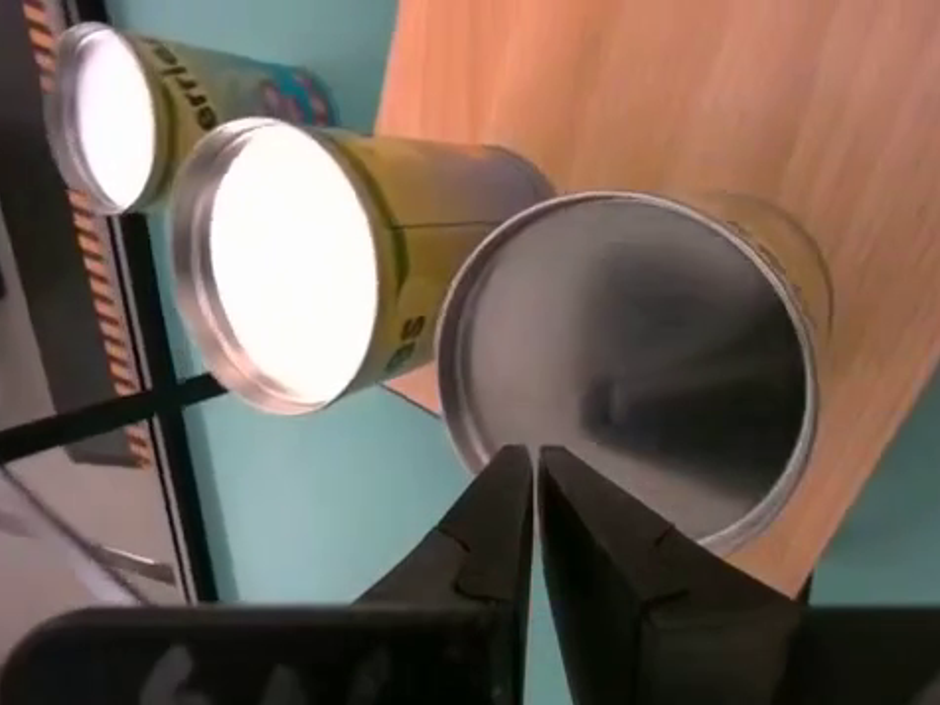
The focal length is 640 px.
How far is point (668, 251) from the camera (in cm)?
12.0
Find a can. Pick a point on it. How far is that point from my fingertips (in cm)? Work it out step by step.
Where the fingertips would meet: pixel (535, 474), depth ~ 11.0 cm
Can: pixel (332, 220), depth ~ 13.5 cm
Ahead = object depth - fingertip depth = 13.5 - 11.0 = 2.5 cm
Right of the fingertips ~ -4.0 cm
Down from the fingertips ~ -4.9 cm
Distance = sqrt(ahead**2 + right**2 + down**2) = sqrt(2.5**2 + (-4.0)**2 + (-4.9)**2) = 6.8 cm
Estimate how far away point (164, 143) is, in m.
0.228
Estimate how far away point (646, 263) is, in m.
0.122
